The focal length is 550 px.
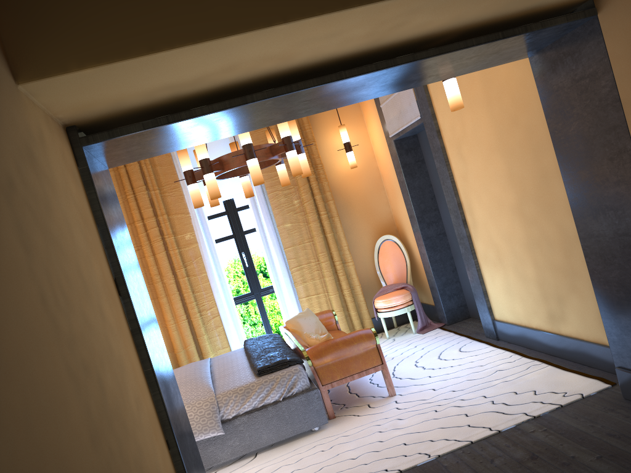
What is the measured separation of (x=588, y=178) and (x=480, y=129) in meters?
1.46

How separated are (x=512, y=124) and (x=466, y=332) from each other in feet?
8.15

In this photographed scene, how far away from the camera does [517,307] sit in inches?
182

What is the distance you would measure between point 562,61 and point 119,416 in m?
2.77

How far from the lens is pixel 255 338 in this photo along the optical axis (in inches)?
219

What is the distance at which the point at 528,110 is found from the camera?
12.1 ft

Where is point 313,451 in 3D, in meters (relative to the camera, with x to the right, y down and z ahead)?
(-0.01, 1.43, 3.85)

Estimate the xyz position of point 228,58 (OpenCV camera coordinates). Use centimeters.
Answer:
(-31, -68, 195)

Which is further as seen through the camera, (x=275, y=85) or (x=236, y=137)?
(x=236, y=137)

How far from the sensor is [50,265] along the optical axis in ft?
4.58

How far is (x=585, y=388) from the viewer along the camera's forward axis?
11.6 ft

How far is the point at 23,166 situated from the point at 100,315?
552 mm

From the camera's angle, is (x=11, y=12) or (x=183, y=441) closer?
(x=11, y=12)

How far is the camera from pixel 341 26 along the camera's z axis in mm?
1971

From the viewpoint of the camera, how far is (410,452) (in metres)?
3.40

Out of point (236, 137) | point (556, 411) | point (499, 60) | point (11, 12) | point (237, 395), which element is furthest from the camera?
point (236, 137)

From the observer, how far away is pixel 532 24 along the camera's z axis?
256 cm

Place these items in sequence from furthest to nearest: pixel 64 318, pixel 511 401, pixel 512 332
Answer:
pixel 512 332, pixel 511 401, pixel 64 318

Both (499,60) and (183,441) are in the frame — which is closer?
(183,441)

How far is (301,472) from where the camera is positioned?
11.7 ft

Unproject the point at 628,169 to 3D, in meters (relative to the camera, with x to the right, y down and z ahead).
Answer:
(1.57, -0.39, 2.74)

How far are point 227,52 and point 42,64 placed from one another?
0.58 metres

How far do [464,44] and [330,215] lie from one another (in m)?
4.15
